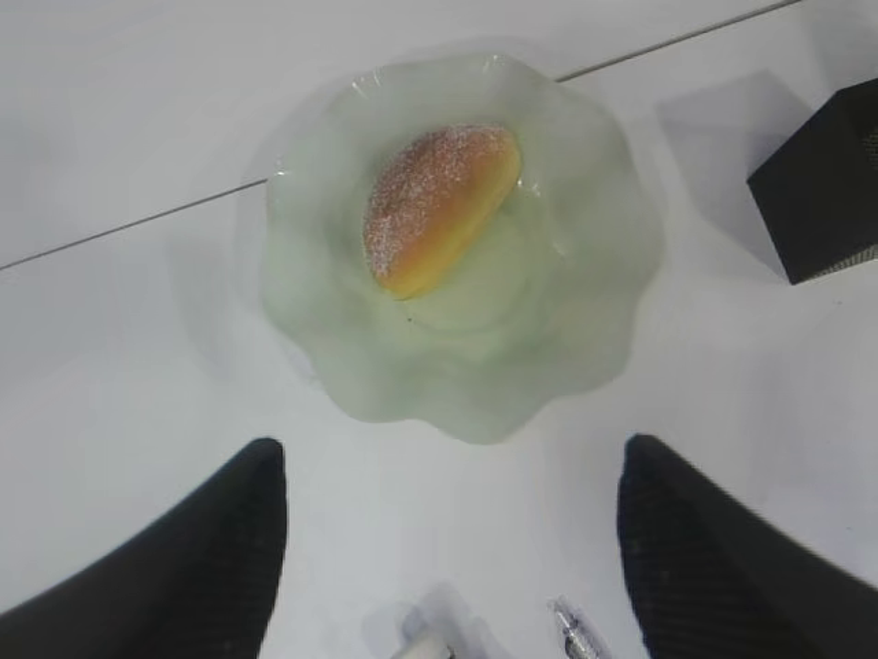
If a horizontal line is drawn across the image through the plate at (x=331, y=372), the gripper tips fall below it.
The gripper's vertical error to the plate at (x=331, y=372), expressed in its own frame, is 0.090 m down.
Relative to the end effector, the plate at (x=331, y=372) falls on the left.
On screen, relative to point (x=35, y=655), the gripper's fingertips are higher.
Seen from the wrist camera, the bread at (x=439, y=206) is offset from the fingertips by 0.004 m left.
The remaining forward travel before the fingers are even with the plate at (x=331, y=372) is 0.223 m.
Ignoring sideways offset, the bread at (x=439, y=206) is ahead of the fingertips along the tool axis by 0.255 m.
